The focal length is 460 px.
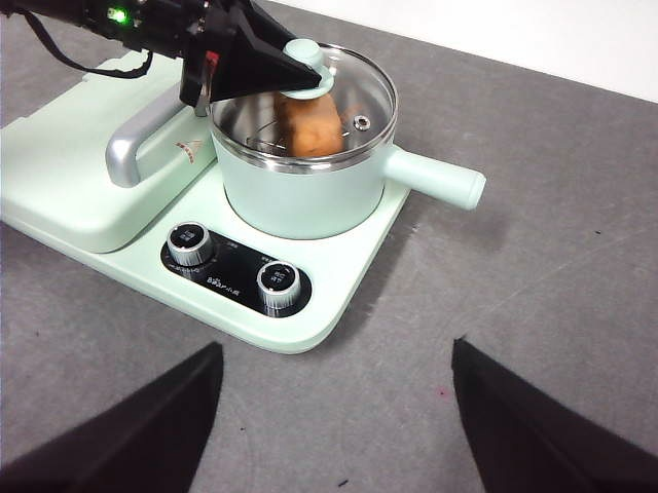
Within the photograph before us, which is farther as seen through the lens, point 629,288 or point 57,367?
point 629,288

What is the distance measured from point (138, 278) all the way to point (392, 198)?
23.3cm

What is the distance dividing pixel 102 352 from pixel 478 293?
1.109 ft

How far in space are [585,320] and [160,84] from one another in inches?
18.56

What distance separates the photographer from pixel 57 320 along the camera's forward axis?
0.404 metres

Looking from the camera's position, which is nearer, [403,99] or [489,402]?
[489,402]

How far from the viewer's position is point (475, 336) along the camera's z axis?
414 millimetres

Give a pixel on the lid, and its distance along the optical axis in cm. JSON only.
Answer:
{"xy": [340, 87], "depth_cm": 40.3}

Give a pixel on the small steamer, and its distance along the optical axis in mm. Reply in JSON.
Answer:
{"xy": [304, 190], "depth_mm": 355}

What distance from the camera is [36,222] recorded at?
15.18 inches

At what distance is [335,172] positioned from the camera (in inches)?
13.63

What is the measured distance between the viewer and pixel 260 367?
387mm

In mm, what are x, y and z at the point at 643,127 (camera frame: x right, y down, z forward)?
(402, -154, 612)

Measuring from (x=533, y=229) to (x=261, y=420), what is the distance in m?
0.335

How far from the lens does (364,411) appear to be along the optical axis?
36.9 centimetres

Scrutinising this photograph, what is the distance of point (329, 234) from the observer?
40.5 centimetres

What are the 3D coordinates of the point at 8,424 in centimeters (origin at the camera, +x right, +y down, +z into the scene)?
(-24.9, 13.7, 35.0)

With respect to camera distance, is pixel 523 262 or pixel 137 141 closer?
pixel 137 141

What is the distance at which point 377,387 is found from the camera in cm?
38.1
